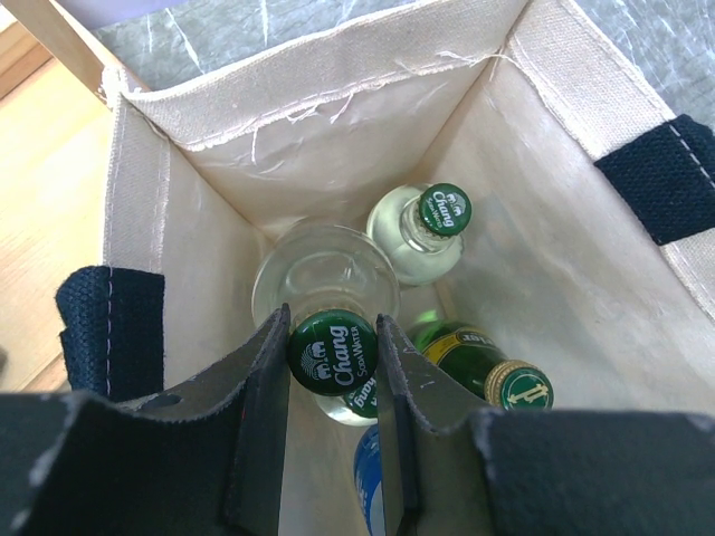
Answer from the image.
What's the depth to pixel 207,103 (mm)?
Answer: 133 millimeters
What's the distance from my viewpoint to pixel 251,180 (mm)?
Answer: 192 millimeters
Estimate the distance from the camera to pixel 187,125. Answer in mm.
Answer: 138 millimeters
Depth estimate for pixel 579,162, please. Answer in mm.
Answer: 160 millimeters
Please report the distance between the lens and pixel 313,220. Answer in mm.
Answer: 290 millimeters
Compute the norm of the vector from pixel 579,162 to pixel 207,103. Answer in mm.
Answer: 131 millimeters
Which one is more distant from the lens: pixel 465,312 or pixel 194,143?
Answer: Pixel 465,312
